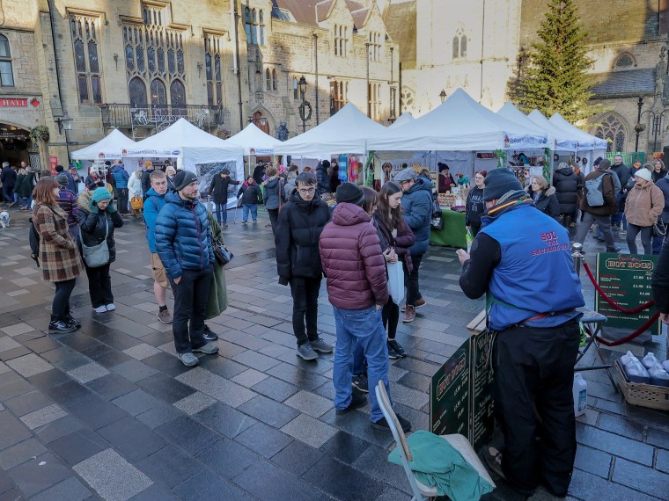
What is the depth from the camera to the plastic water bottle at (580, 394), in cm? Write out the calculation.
Edges: (578, 372), (579, 416)
Actual span across the view ≈ 33.2 cm
Span in the image = sqrt((579 - 578)^2 + (416 - 372)^2) = 44 px
Focal length ≈ 500 px
Depth = focal length * actual span / span in the image = 500 * 33.2 / 44 = 377.3 cm
